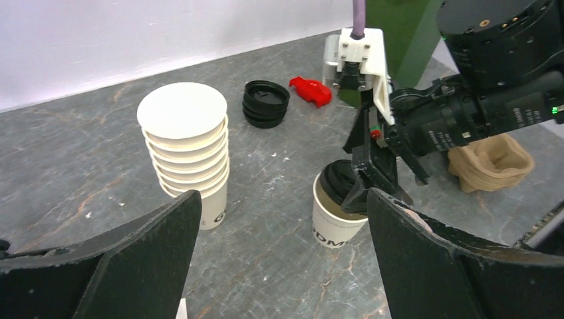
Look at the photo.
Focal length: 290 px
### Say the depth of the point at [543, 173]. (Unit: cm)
56.9 cm

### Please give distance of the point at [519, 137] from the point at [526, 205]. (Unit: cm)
19.6 cm

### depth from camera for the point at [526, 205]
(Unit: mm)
516 mm

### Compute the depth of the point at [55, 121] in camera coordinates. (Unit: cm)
55.8 cm

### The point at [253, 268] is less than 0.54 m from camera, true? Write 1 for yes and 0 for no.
1

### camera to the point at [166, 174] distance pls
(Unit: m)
0.319 m

